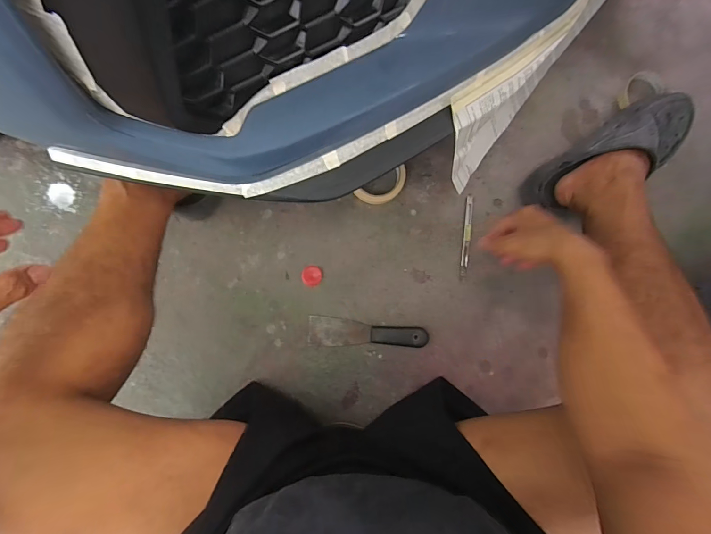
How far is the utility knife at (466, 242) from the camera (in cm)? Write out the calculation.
Opposite edges: (470, 194), (462, 279)
Physical span across the view ≈ 15.0 cm
Span in pixels = √((470 - 462)² + (279 - 194)²) = 85 px
Focal length ≈ 340 px
Depth = focal length · physical span / span in pixels = 340 · 15.0 / 85 = 60.0 cm
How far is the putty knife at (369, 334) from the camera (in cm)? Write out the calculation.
Opposite edges: (308, 329), (428, 341)
Physical span across the view ≈ 20.3 cm
Span in pixels = √((428 - 308)² + (341 - 329)²) = 121 px
Depth = focal length · physical span / span in pixels = 340 · 20.3 / 121 = 57.0 cm
